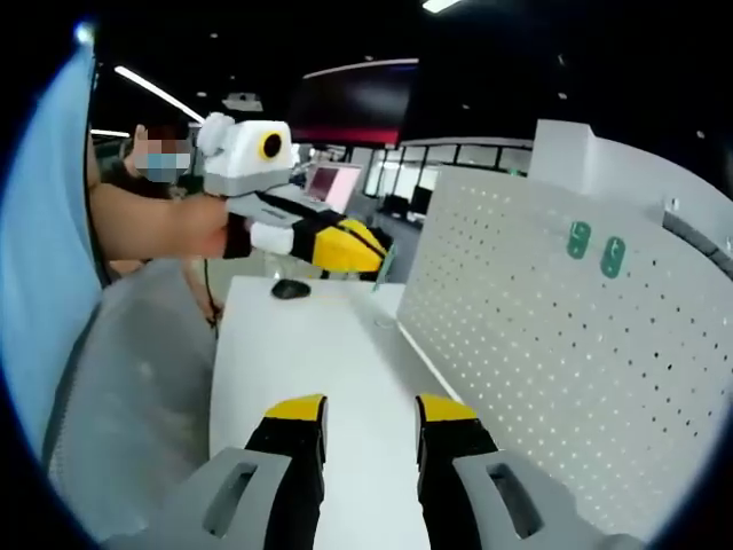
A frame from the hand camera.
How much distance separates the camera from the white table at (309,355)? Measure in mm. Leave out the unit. 404
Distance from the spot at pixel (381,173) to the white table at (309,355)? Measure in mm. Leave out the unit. 5578
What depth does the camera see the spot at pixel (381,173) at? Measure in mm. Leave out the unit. 5267
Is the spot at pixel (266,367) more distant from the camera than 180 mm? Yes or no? yes
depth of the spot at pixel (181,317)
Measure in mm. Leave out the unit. 287
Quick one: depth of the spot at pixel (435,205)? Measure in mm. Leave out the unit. 460
